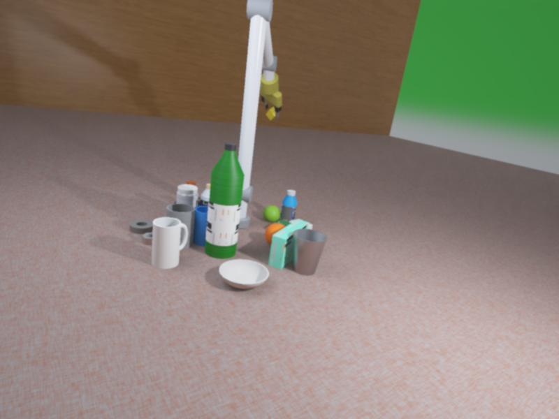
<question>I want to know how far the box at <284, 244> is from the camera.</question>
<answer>95.6 centimeters</answer>
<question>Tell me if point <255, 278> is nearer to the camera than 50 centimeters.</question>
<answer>no</answer>
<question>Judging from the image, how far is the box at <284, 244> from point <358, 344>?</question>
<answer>32.7 centimeters</answer>
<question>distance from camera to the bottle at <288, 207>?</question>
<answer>127.8 centimeters</answer>
